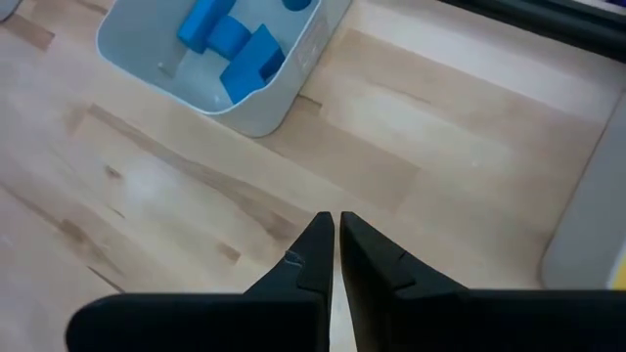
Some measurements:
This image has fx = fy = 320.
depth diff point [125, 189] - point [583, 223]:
106 millimeters
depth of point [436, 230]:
240 millimeters
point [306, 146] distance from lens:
273 millimeters
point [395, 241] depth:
244 millimeters
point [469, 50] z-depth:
260 millimeters
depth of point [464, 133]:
249 millimeters
